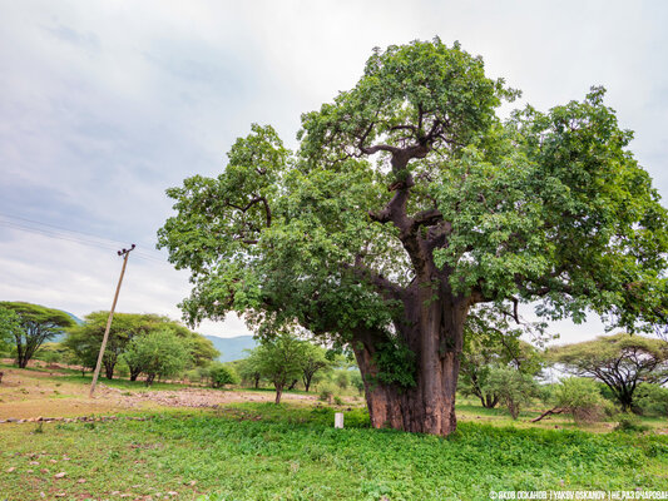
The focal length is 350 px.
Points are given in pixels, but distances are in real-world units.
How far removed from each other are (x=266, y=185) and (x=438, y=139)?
593 cm

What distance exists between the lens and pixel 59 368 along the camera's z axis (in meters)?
38.7

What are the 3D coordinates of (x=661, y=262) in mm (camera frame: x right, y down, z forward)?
(9153, 329, 9622)

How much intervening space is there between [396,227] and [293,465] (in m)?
6.52

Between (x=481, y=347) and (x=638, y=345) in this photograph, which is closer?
(x=481, y=347)

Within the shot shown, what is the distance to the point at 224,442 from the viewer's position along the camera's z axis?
8.48 m

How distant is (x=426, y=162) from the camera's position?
12.9 meters

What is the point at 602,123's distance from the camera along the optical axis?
842cm

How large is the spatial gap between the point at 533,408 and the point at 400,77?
113 ft

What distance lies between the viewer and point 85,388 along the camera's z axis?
2482cm

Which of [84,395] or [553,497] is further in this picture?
[84,395]

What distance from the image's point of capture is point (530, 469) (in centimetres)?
709

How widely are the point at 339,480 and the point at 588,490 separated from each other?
4.04 meters

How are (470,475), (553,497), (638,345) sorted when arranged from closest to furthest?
(553,497), (470,475), (638,345)

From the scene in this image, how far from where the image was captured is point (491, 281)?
746 cm

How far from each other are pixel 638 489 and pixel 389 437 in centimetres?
509

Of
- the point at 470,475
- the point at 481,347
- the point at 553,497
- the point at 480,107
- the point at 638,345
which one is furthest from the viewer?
the point at 638,345

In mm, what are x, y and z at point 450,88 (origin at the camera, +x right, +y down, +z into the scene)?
(3199, -4451, 9621)

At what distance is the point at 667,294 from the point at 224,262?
1115 cm

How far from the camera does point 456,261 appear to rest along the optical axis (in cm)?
908

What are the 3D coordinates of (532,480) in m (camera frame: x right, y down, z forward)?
(3.25, 3.77, 5.71)

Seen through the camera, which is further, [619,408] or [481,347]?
[619,408]

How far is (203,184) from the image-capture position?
11642 mm
